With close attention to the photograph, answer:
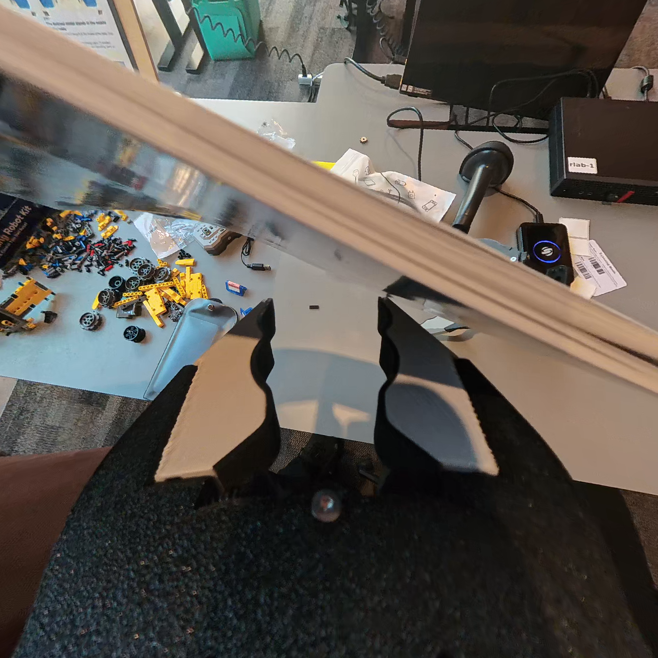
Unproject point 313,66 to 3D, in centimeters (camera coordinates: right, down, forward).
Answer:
(-9.8, -161.9, 170.1)

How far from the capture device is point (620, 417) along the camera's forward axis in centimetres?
36.6

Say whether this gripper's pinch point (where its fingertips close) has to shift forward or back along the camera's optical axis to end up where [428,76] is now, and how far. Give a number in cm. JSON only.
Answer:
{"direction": "forward", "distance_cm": 37.2}

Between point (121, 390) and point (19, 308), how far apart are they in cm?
26.7

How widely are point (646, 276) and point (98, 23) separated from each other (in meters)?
1.037

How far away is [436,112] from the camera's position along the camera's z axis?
0.542 meters

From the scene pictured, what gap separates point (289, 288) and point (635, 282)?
20.89 inches

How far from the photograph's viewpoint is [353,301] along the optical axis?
1.460 ft

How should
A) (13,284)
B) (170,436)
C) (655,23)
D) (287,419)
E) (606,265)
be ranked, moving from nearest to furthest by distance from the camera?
(170,436), (287,419), (606,265), (13,284), (655,23)

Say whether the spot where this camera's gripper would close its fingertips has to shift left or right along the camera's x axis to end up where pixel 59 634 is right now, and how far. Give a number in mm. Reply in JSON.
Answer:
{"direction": "left", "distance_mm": 39}

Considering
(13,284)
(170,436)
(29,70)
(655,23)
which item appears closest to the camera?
(29,70)

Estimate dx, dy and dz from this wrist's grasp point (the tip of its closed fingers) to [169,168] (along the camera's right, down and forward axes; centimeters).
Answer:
(-2.9, -1.5, -10.2)

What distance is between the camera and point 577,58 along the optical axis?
1.598 feet

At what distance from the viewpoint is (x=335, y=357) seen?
0.421 metres

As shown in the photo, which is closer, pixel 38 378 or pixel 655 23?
pixel 38 378

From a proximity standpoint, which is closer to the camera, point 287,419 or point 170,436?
point 170,436

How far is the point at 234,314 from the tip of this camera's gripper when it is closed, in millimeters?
417

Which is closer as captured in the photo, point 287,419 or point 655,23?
point 287,419

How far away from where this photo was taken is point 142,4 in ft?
6.615

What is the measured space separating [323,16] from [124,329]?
2.458 m

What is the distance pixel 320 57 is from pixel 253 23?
443 millimetres

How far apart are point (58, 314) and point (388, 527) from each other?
775mm

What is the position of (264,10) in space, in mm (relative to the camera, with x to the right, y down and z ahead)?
(-445, -2182, 1891)

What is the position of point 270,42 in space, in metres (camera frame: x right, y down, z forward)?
(-0.382, -1.859, 1.793)

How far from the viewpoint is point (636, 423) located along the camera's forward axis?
0.363 m

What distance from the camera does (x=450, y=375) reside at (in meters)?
0.088

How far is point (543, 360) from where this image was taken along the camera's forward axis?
0.394 metres
